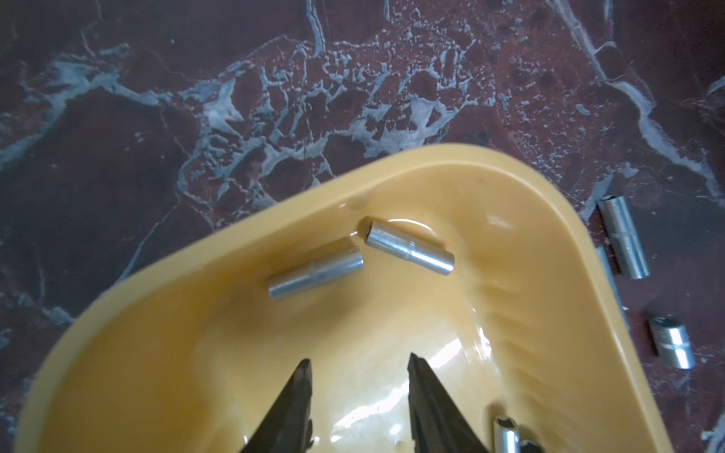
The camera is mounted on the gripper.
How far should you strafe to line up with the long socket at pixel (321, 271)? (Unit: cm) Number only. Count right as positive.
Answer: -1.9
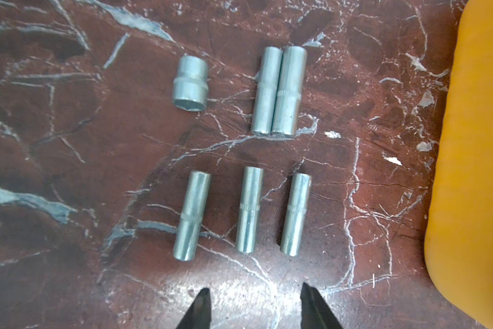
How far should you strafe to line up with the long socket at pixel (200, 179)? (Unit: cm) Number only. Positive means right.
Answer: -3.1
